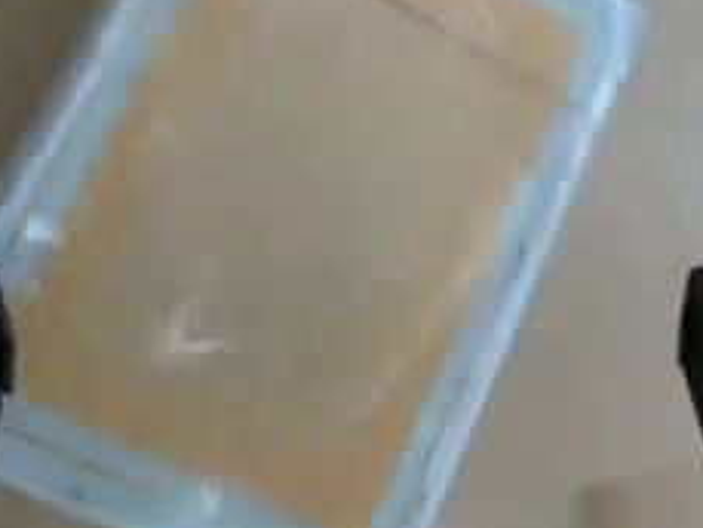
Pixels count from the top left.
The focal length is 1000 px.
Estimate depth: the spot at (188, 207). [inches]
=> around 4.5in
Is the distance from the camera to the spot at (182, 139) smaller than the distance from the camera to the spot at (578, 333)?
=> yes
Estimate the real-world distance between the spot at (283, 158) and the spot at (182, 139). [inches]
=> around 0.5in
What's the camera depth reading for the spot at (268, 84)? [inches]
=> around 4.6in
